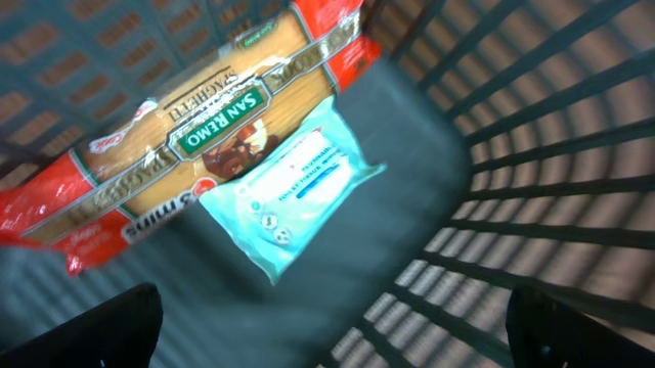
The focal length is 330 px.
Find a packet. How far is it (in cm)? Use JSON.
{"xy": [271, 208], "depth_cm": 25.6}
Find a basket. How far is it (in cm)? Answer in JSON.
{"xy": [530, 70], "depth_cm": 20.9}
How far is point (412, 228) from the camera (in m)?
0.284
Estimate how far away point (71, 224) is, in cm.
20.6
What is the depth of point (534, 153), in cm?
22.9
